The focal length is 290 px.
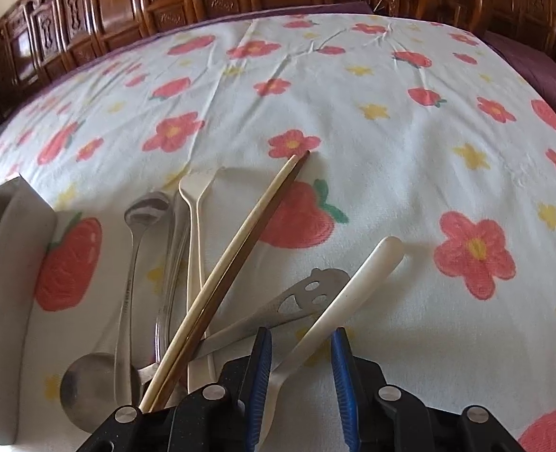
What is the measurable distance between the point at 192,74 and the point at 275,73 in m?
0.11

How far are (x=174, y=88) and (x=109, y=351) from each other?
274mm

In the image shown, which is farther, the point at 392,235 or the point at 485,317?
the point at 392,235

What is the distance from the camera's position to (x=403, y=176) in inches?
6.75

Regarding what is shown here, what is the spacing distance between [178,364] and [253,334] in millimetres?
38

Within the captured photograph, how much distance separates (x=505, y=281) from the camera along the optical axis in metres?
0.12

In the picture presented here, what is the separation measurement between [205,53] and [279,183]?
0.29 metres

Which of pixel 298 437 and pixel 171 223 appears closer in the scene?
pixel 298 437

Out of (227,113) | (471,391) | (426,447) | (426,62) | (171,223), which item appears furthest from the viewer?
(426,62)

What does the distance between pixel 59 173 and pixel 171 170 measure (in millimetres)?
161

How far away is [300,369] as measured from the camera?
4.59 inches

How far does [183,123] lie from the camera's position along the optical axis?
0.24m

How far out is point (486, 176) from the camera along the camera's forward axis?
166 mm

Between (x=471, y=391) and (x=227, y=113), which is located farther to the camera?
(x=227, y=113)

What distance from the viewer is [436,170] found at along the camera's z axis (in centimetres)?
17.2

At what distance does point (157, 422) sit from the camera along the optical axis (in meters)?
0.07

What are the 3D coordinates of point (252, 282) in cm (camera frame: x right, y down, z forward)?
(-1.3, 2.8, 14.4)

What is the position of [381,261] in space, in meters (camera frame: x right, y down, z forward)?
(0.050, 0.016, 0.134)

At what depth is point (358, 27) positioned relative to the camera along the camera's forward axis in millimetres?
356

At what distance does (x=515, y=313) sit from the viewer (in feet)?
0.37

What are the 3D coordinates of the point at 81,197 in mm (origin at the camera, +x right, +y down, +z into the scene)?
(-170, -30, 211)

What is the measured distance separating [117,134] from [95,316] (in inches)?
7.50

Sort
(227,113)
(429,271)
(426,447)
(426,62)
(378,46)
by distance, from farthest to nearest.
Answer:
(378,46) → (426,62) → (227,113) → (429,271) → (426,447)
